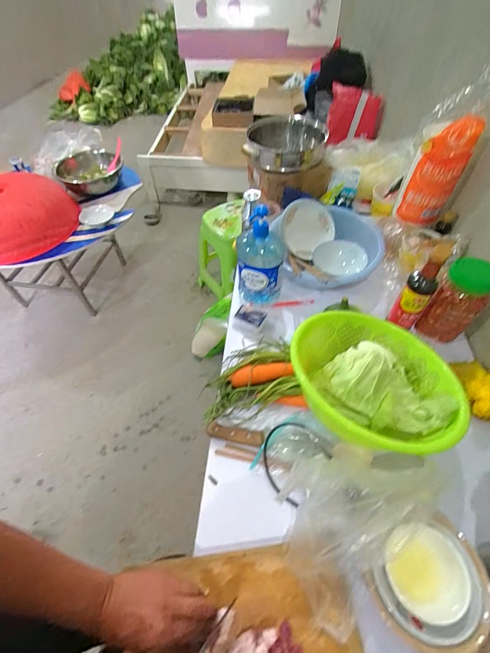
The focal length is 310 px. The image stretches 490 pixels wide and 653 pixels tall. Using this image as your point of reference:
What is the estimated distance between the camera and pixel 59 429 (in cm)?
142.9

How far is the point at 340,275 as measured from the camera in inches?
34.90

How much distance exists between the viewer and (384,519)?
0.460 metres

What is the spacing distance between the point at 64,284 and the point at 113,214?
544mm

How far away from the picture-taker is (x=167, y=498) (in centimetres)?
124.6

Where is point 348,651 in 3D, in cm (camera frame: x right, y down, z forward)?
(14.6, 45.9, 43.0)

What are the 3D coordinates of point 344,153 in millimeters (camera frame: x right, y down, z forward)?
(359, -621, 1098)

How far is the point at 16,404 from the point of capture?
1520 millimetres

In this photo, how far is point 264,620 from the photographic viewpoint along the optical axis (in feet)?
1.487

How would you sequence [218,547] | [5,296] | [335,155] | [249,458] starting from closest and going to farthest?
[218,547]
[249,458]
[335,155]
[5,296]

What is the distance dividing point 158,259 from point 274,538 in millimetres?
1977

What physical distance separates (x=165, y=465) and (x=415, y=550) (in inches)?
42.41

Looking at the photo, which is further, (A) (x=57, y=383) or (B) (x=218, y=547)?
(A) (x=57, y=383)

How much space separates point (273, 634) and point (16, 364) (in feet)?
5.926

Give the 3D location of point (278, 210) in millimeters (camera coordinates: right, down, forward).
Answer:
(112, -391, 1029)

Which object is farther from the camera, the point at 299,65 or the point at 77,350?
the point at 299,65

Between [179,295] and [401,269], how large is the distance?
1.434m

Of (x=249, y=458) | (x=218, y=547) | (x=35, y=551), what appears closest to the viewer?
(x=35, y=551)

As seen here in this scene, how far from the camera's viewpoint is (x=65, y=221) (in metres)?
1.426

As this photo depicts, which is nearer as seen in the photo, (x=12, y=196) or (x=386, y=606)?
(x=386, y=606)

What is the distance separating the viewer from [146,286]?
2.016 meters

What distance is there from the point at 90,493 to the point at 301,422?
111.1 cm

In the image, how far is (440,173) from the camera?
0.751m
